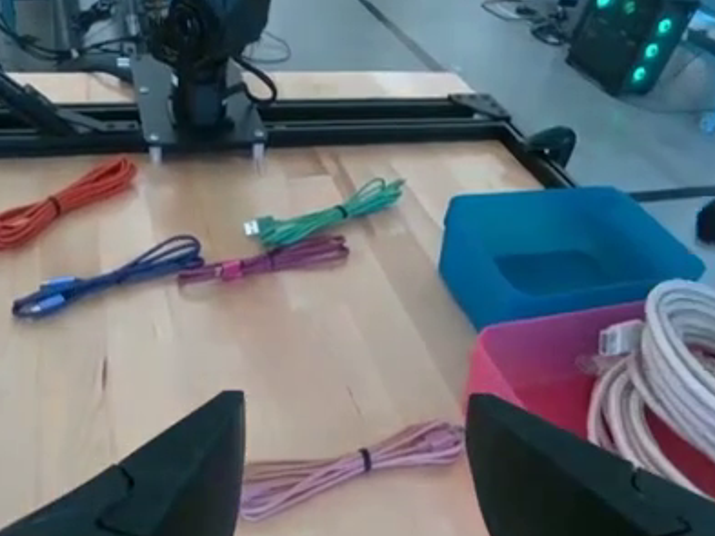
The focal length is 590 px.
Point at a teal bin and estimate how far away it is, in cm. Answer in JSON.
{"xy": [561, 249], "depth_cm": 57.4}
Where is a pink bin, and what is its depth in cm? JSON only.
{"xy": [530, 355], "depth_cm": 41.3}
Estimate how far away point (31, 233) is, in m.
0.49
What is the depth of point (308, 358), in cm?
43.9
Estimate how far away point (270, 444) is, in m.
0.38
